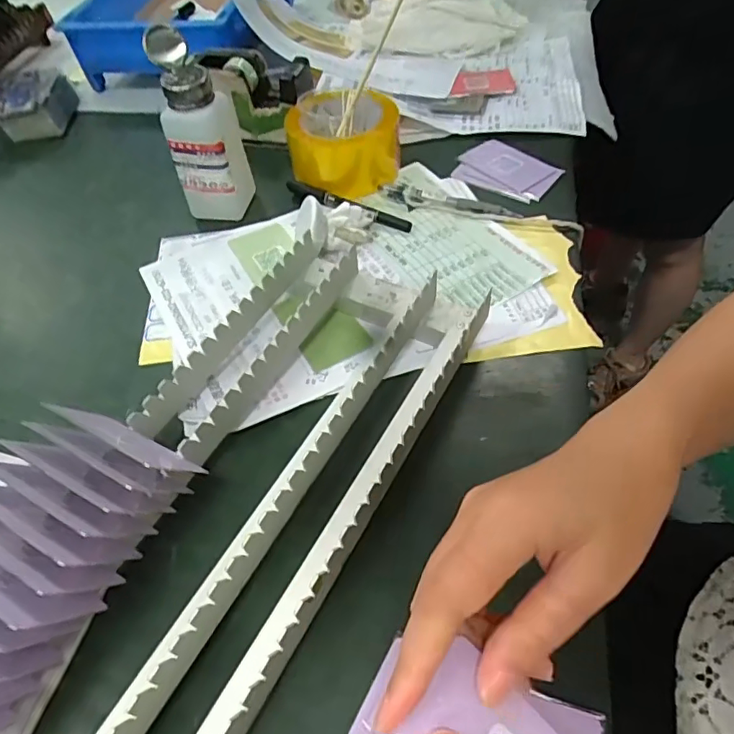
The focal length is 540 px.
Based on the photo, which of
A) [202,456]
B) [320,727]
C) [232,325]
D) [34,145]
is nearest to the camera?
[320,727]

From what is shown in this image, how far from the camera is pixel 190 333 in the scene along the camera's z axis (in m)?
0.427

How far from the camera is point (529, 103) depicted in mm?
582

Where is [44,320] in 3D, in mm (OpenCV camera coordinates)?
(-270, -39, 455)

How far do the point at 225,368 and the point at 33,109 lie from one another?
45.8 centimetres

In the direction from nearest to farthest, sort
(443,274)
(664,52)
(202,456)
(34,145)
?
(202,456)
(443,274)
(34,145)
(664,52)

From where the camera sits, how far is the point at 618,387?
3.878 ft

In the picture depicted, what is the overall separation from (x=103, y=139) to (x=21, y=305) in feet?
0.866

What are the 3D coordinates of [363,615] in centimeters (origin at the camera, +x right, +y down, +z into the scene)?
(-0.2, 13.7, 29.8)

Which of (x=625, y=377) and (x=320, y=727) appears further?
(x=625, y=377)

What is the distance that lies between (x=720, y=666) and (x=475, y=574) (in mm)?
255

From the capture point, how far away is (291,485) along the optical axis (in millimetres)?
308

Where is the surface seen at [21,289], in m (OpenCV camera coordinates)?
(-0.305, -0.069, 0.480)

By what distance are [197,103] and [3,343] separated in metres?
0.253

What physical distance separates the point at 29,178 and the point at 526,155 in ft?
1.716

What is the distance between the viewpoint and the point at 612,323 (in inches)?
54.32

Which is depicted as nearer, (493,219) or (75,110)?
(493,219)

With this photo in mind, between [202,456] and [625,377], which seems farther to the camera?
[625,377]

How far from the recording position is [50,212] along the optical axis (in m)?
0.548

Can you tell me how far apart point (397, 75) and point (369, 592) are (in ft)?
1.901

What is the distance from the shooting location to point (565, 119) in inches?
22.48

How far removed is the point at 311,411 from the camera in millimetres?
382

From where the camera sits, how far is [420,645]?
7.53 inches
